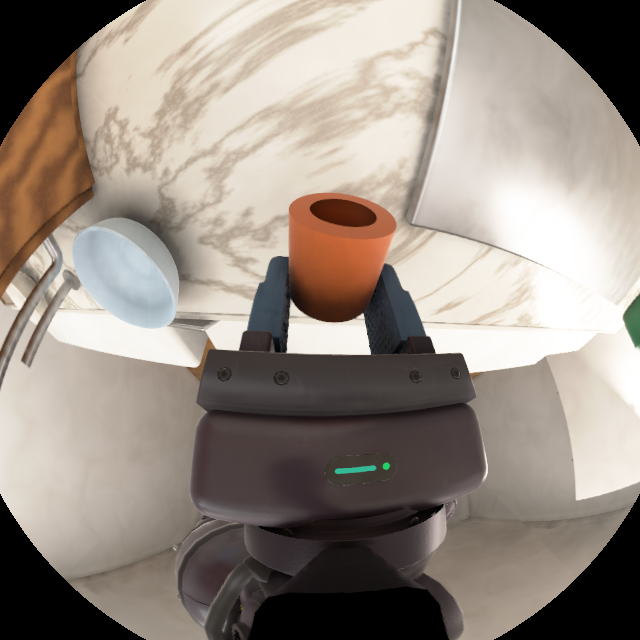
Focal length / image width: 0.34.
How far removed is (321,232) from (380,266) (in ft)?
0.111

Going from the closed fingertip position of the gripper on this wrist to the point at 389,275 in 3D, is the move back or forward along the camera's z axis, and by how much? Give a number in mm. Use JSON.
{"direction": "back", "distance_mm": 20}

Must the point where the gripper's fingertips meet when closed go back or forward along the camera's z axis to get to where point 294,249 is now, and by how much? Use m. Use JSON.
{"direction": "back", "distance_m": 0.040}

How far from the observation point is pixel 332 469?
4.6 centimetres

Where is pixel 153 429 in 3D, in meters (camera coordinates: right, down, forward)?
(-1.822, 1.198, 1.703)

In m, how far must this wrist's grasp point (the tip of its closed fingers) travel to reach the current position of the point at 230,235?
0.111

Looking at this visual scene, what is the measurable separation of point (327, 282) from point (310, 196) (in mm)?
46

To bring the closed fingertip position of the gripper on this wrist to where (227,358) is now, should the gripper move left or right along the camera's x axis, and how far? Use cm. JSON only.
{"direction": "left", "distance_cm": 3.5}

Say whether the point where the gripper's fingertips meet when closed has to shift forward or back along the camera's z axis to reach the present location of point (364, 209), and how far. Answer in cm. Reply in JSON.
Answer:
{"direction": "back", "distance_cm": 2.4}

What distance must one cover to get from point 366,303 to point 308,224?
0.174ft

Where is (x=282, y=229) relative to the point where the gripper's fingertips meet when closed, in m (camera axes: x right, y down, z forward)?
(-0.038, -0.055, 0.044)

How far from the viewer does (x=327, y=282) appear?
0.301 ft

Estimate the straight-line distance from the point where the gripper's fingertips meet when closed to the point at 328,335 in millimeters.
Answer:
249

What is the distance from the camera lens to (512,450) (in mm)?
1867

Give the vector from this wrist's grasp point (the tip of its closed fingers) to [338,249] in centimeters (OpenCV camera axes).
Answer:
(0.1, -0.4, -5.2)

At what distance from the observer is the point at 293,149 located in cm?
11.9

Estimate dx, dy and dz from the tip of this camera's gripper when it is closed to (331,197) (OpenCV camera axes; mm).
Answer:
(0, -39, -32)

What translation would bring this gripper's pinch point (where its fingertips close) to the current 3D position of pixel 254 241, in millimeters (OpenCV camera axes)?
(-65, -49, 52)

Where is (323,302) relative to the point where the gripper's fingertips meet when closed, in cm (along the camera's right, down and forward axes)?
(-0.4, 1.3, -2.8)

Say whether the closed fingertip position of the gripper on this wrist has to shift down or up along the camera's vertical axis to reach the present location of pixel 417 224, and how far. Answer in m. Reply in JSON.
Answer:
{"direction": "up", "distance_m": 0.056}
